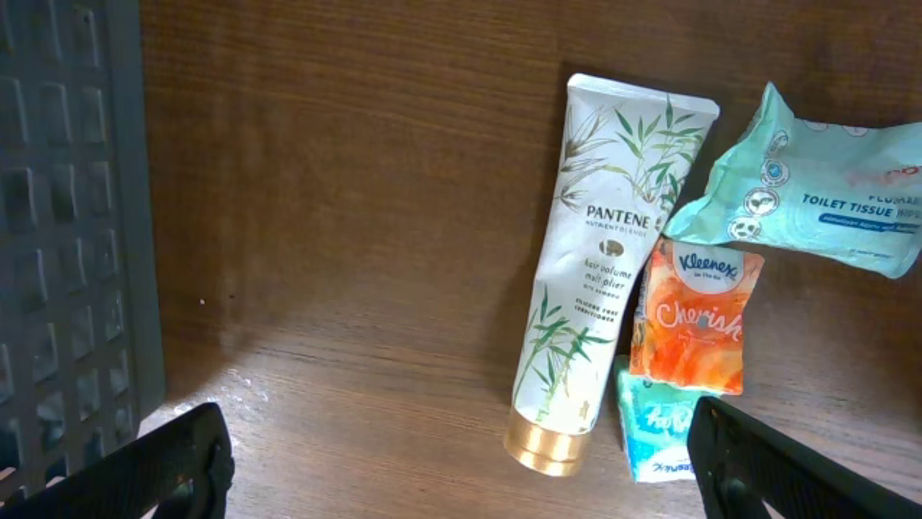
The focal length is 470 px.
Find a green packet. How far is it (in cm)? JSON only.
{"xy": [814, 185], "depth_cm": 21.0}
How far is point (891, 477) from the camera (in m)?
0.284
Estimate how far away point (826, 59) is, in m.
0.234
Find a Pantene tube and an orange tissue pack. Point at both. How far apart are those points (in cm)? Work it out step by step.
Pantene tube: pixel (636, 130), depth: about 23.4 cm
Orange tissue pack: pixel (699, 278), depth: about 23.8 cm
Gap across the image: about 8.2 cm
Depth gap = 23.8 - 23.4 = 0.4 cm
Total distance = sqrt(gap across the image^2 + depth gap^2) = sqrt(8.2^2 + 0.4^2) = 8.2 cm
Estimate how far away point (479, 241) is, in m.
0.281
